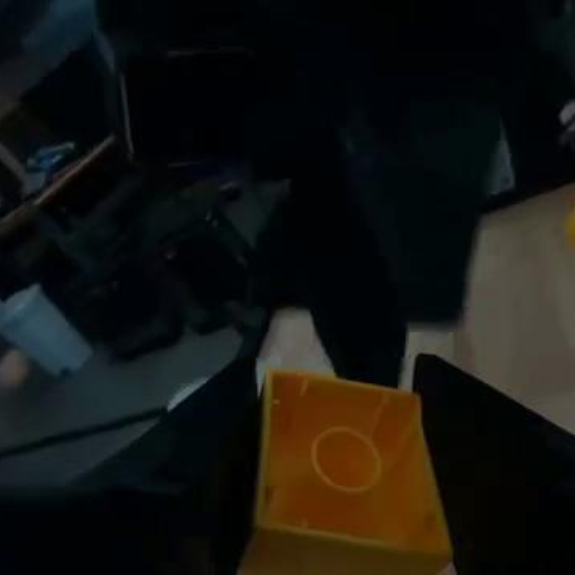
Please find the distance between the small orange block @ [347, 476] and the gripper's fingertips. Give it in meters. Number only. 0.026
